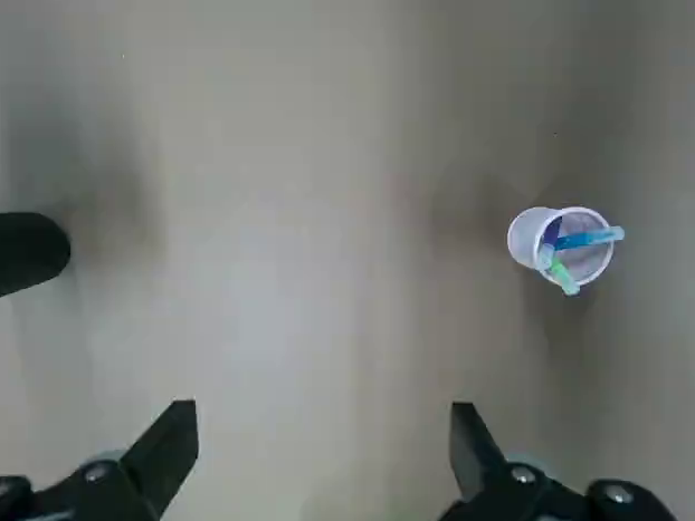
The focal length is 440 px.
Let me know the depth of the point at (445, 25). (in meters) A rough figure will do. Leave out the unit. 0.53
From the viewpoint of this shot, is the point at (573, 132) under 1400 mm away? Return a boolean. True
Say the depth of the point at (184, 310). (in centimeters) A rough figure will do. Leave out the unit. 60
